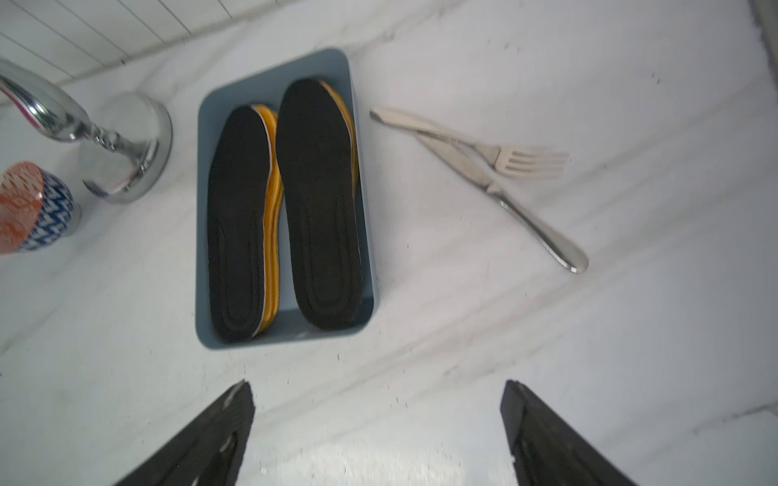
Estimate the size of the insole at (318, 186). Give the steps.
Real size ≈ 24.0 cm
Edges: (310, 79), (330, 329)
Apparent size = √((330 − 310)² + (329 − 79)²) = 251 px
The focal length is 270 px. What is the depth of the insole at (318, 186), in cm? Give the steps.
Depth = focal length × real size / apparent size = 270 × 24.0 / 251 = 25.8 cm
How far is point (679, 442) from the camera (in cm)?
19.4
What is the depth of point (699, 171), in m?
0.216
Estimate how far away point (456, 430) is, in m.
0.232
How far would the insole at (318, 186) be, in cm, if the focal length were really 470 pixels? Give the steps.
Depth = focal length × real size / apparent size = 470 × 24.0 / 251 = 44.9 cm
